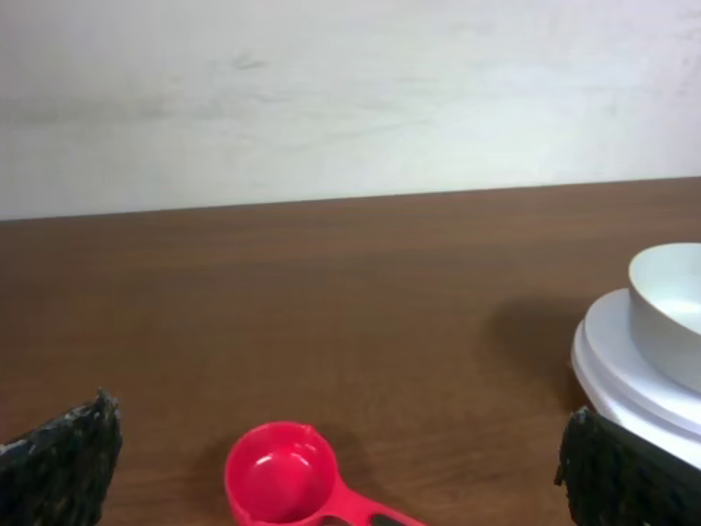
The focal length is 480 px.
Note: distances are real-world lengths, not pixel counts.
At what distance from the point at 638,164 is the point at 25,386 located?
73.6 centimetres

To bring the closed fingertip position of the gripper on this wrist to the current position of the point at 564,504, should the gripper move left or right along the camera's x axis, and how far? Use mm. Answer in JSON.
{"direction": "right", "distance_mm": 118}

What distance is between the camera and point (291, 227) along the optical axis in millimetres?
556

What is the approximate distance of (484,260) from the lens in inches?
18.90

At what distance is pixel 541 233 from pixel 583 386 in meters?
0.253

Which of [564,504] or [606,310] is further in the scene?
[606,310]

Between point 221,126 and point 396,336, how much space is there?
0.350 metres

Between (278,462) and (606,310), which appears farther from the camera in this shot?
(606,310)

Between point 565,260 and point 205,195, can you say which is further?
point 205,195

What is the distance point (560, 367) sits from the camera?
34.8cm

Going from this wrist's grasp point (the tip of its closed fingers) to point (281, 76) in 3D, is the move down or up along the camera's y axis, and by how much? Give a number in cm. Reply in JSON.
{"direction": "up", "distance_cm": 25.0}

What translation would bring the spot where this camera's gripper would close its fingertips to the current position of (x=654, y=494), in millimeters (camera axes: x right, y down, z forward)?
(48, 1, -23)

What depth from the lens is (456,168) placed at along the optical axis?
625 mm

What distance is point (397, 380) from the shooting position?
34.1cm

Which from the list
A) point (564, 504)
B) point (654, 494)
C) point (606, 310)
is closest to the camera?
point (654, 494)

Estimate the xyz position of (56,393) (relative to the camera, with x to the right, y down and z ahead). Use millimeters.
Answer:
(-211, 94, 336)

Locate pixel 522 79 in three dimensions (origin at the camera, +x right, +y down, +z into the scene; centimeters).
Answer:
(20.9, -22.3, 57.6)

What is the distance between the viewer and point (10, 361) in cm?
36.6

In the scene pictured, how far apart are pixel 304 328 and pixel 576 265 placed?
278 millimetres

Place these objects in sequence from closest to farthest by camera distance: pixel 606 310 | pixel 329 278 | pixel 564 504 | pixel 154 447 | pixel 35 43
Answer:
pixel 564 504 → pixel 154 447 → pixel 606 310 → pixel 329 278 → pixel 35 43

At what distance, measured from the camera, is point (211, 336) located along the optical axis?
0.387m

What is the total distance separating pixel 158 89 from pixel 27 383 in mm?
351

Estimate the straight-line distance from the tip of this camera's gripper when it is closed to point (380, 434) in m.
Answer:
0.220

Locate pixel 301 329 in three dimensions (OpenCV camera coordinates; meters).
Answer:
(-0.040, 0.055, 0.393)

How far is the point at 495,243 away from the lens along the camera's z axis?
0.513 meters

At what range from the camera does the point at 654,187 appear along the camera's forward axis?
0.636 meters

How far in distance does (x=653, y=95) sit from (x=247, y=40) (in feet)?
1.665
